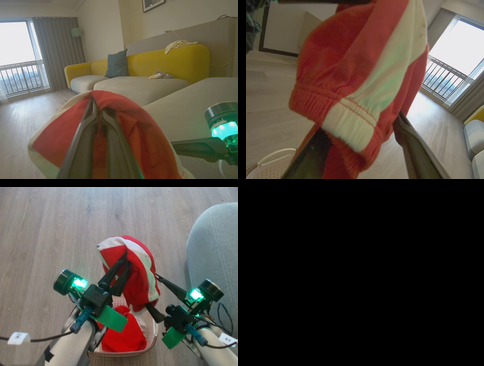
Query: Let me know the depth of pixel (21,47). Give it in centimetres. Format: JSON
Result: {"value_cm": 283}
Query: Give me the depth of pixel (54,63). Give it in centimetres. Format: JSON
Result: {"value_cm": 333}
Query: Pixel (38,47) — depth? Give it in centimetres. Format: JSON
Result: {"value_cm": 305}
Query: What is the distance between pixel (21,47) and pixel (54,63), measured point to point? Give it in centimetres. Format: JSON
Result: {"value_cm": 92}
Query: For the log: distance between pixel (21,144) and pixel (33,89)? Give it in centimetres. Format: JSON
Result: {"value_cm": 253}
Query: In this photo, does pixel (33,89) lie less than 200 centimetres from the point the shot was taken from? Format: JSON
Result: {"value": false}
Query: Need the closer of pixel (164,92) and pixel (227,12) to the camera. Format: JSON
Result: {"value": "pixel (164,92)"}
